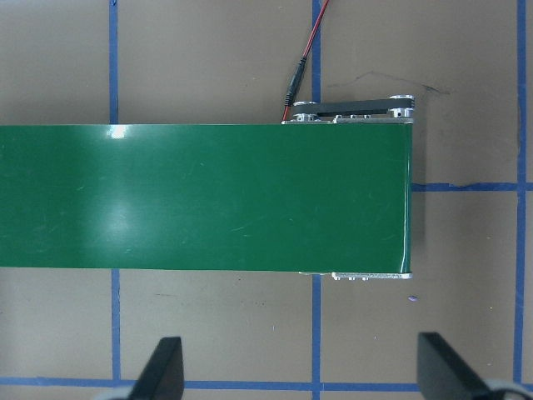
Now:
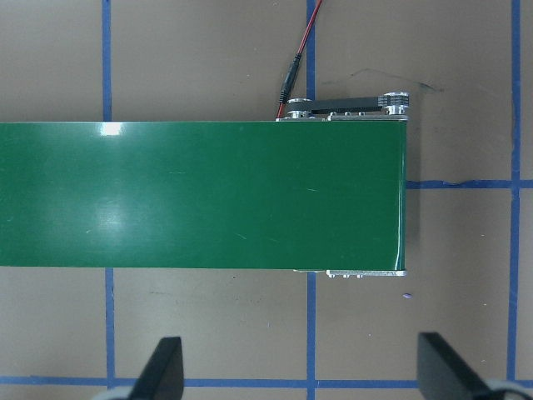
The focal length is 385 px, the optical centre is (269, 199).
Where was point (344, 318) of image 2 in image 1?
[349, 321]
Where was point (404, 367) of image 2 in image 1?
[410, 370]
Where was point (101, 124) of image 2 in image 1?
[108, 127]
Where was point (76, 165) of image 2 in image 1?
[83, 167]
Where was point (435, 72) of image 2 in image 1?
[440, 74]
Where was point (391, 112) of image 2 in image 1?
[397, 115]
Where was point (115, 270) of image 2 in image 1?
[121, 271]
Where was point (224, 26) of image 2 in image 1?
[230, 29]
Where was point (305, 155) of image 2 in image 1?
[311, 157]
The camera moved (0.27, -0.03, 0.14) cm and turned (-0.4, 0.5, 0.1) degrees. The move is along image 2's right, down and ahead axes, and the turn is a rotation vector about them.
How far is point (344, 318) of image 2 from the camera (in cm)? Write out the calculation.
In image 1: (349, 321)
Lens distortion: small
With the camera's turn undone = (349, 321) rotated by (0.4, -0.5, -0.1) degrees = (346, 318)
Disparity in x = 346 - 344 = 2 px, too small to triangulate
Depth ≈ 46.1 cm
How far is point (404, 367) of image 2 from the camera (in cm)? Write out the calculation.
In image 1: (410, 370)
Lens distortion: small
With the camera's turn undone = (410, 370) rotated by (0.4, -0.5, -0.1) degrees = (406, 366)
Disparity in x = 406 - 404 = 2 px, too small to triangulate
Depth ≈ 46.1 cm
